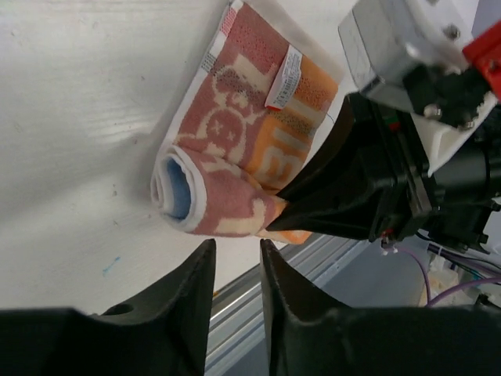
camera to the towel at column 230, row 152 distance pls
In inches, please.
9.1 in, roughly.
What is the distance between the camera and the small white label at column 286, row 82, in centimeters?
Looks like 24.1 cm.
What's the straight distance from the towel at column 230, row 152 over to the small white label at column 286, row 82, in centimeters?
Close to 7.2 cm.
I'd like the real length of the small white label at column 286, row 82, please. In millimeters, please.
Roughly 50 mm at its longest.
